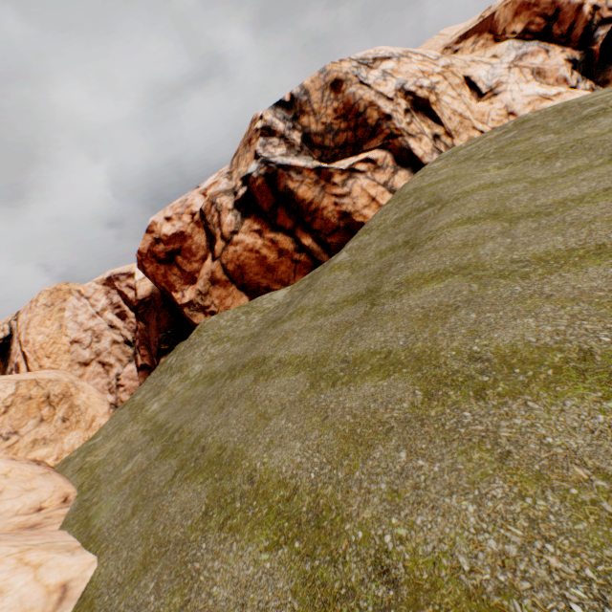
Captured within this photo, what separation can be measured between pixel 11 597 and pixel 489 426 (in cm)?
919

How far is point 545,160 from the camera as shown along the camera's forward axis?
38.2ft

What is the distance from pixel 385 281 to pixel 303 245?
13580 millimetres

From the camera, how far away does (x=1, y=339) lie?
201 ft

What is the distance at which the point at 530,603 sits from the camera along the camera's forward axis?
2.18 metres

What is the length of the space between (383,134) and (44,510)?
2672 cm

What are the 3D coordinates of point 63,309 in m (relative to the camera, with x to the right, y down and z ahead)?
(-44.11, 0.61, 55.69)

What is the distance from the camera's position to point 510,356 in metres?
4.33

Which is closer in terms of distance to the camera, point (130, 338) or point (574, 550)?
point (574, 550)

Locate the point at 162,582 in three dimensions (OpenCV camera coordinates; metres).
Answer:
(-2.10, 4.04, 4.46)

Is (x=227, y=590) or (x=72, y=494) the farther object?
(x=72, y=494)

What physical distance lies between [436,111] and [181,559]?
28.6m

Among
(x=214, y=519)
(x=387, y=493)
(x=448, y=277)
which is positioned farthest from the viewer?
(x=448, y=277)

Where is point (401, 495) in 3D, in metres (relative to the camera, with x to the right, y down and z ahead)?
(1.07, 2.14, 3.44)

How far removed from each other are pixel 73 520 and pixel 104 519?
3.18 metres

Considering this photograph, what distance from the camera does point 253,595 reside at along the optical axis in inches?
135

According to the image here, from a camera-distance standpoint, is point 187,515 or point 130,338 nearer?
point 187,515

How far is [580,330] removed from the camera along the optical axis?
4090mm

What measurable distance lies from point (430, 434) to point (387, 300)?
4809 mm

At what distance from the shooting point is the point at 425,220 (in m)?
12.6

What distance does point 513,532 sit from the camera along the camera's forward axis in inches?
102

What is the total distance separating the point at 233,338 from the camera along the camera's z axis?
1989 cm

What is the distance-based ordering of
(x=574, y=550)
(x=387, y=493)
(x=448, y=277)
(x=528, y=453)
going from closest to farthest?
(x=574, y=550) → (x=528, y=453) → (x=387, y=493) → (x=448, y=277)
